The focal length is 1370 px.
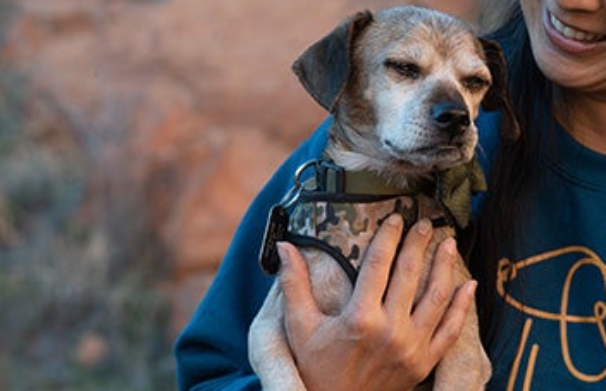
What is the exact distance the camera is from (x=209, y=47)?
29.1 feet

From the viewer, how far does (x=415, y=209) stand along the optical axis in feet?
9.82

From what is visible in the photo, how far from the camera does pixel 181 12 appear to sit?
9.34 m

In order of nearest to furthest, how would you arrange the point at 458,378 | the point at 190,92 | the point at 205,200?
the point at 458,378
the point at 205,200
the point at 190,92

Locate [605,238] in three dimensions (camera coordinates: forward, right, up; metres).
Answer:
(2.91, 0.65, -0.09)

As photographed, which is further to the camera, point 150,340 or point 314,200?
point 150,340

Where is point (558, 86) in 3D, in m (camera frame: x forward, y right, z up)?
(3.10, 0.58, 0.25)

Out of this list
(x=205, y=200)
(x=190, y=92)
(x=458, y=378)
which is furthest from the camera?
(x=190, y=92)

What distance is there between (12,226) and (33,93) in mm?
1206

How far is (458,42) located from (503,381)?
0.77 metres

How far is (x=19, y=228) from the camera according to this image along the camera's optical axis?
8277 mm

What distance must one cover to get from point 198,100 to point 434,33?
5.47m

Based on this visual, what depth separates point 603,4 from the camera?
2.81 meters

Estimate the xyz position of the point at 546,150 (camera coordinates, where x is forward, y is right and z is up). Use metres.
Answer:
(3.04, 0.54, 0.10)

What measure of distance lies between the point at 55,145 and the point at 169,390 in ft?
8.22

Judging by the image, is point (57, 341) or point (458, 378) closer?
point (458, 378)

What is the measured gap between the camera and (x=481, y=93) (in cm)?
311

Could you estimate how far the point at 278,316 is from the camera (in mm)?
2957

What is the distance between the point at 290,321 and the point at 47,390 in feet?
14.2

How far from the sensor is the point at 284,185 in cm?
319

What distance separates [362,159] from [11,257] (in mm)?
5205

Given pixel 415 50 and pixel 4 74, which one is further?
pixel 4 74

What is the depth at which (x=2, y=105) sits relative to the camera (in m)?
9.30
